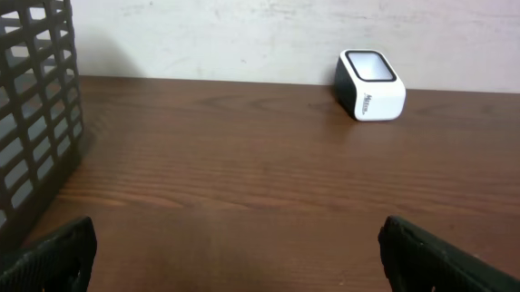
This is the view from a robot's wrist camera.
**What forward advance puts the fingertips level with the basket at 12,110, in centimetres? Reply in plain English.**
The along-axis distance from the fingertips to the basket at 12,110 works out to 14.0 centimetres.

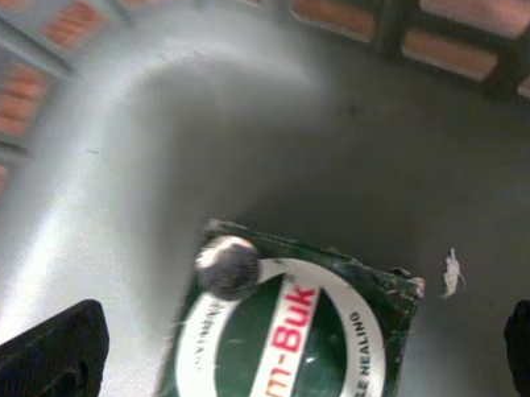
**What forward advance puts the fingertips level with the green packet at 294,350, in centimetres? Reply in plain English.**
The along-axis distance from the fingertips to the green packet at 294,350 works out to 1.3 centimetres.

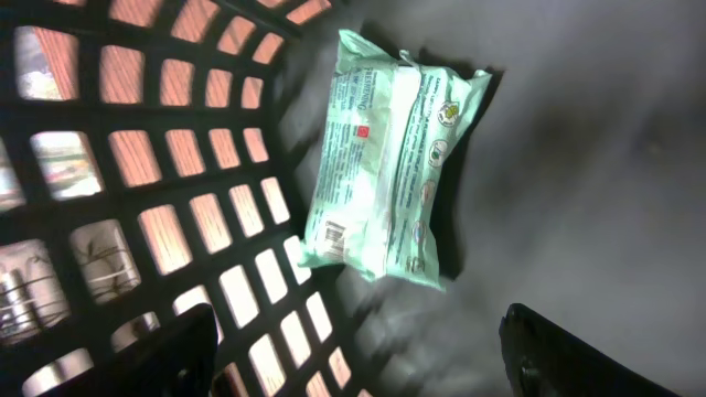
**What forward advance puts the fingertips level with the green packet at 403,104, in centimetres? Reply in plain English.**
The along-axis distance from the fingertips to the green packet at 403,104 works out to 9.2 centimetres.

